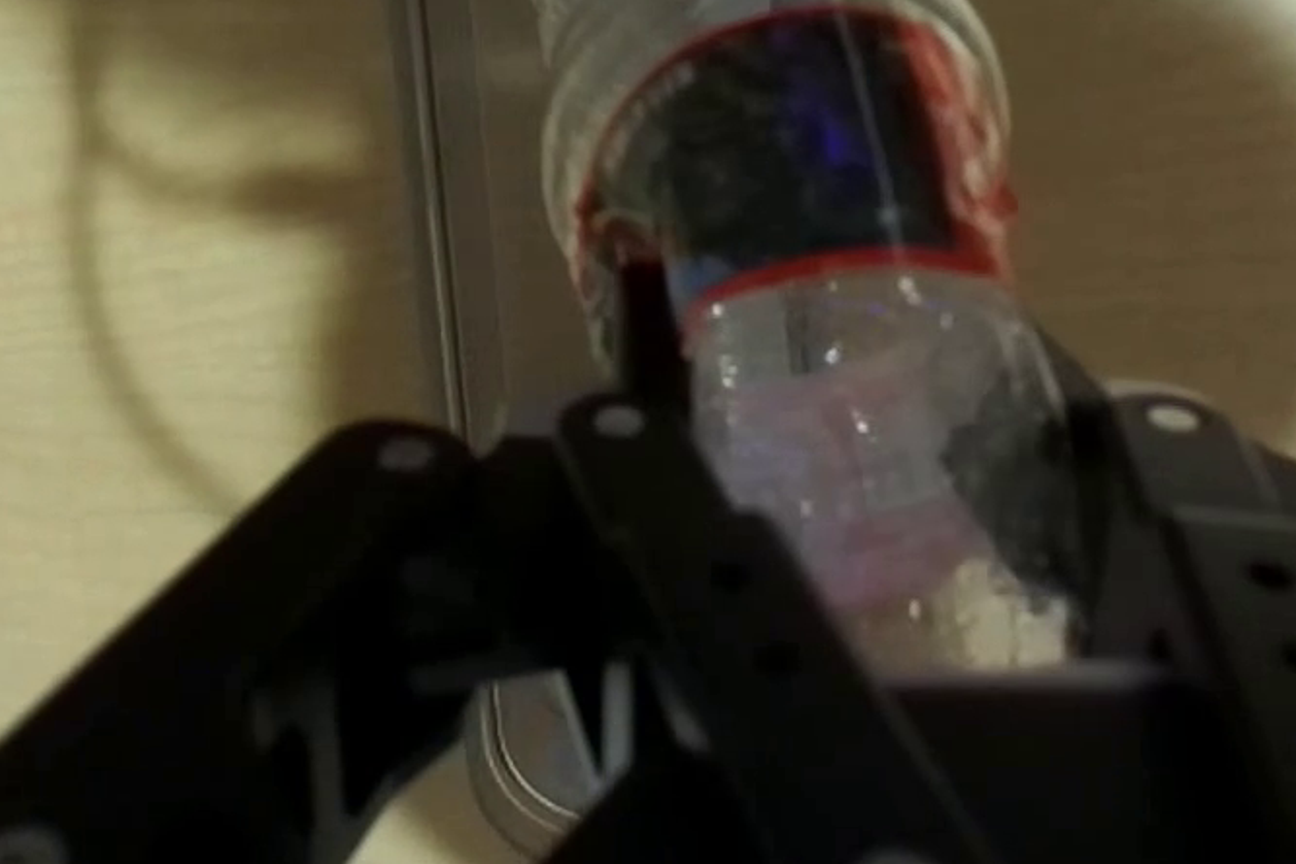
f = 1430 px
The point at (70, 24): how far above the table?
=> Its height is 0.0 centimetres.
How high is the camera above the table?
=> It's 32.5 centimetres up.
